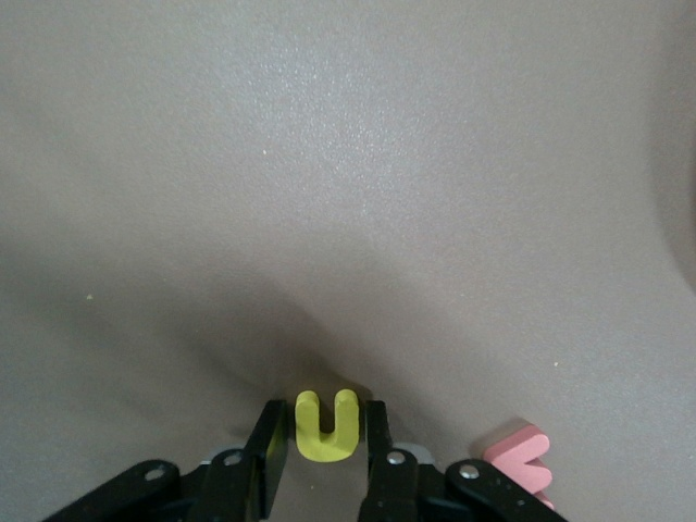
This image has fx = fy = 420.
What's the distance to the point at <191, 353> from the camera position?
15.2 cm

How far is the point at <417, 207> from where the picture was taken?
15.2 cm

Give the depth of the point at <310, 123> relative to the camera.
14.7 cm

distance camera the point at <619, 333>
16.2 cm

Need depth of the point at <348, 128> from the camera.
14.8 cm

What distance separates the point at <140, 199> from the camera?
14.5 cm

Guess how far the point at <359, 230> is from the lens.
15.2 cm

